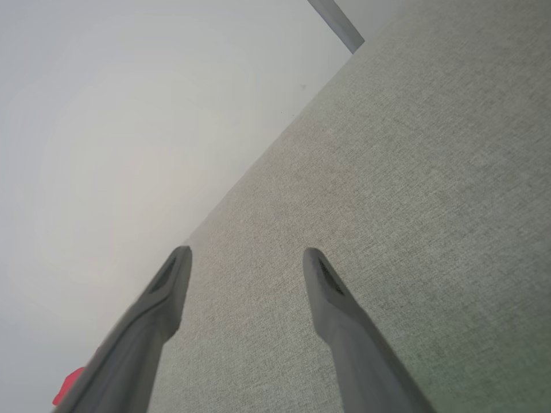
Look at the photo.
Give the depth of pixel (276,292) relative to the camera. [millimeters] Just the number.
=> 229
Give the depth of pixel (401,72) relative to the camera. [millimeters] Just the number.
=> 264
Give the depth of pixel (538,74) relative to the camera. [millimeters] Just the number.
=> 169
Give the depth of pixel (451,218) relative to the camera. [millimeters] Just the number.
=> 164
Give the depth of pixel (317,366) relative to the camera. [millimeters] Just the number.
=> 175
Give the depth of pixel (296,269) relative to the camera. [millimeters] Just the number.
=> 226
